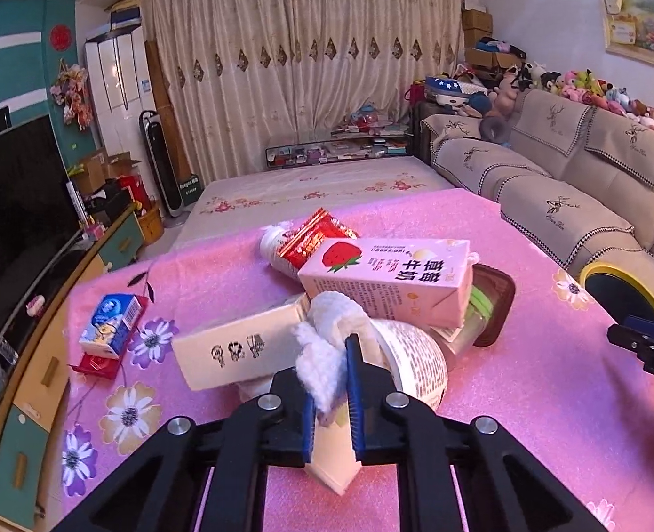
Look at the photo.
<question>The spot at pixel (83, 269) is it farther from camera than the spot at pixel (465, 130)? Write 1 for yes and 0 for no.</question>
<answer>0</answer>
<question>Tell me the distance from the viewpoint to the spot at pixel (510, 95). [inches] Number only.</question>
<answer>62.9</answer>
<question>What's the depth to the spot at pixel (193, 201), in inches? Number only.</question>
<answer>86.0</answer>
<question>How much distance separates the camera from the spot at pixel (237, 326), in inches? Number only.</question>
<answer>4.9</answer>
